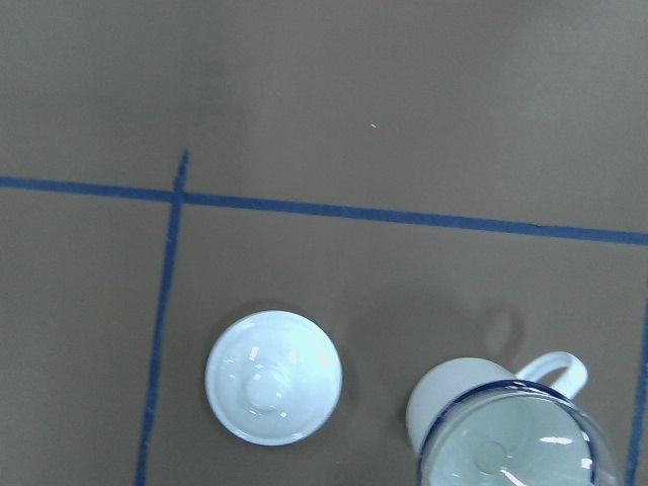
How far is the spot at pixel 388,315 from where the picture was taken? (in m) It's 0.370 m away.
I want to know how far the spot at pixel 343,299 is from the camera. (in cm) I'd say 37.0 cm.
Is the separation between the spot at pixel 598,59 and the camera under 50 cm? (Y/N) Y
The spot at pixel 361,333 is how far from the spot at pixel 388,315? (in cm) That's roughly 2.5 cm.
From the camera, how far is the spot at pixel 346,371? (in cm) I'd say 37.0 cm.
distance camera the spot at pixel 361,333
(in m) Around 0.370 m.
